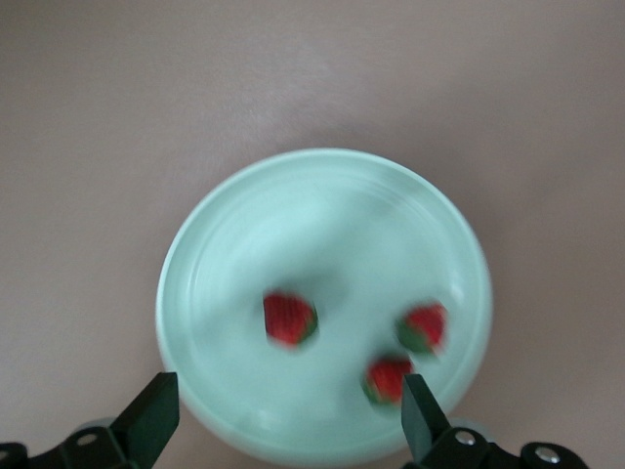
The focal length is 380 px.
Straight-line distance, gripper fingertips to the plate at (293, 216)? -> The Euclidean distance from the gripper fingertips to the plate at (293, 216) is 10.1 centimetres.
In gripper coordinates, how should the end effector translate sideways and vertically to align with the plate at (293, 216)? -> The in-plane displacement from the gripper axis to the plate at (293, 216) amounts to 0.3 centimetres left and 7.0 centimetres up.
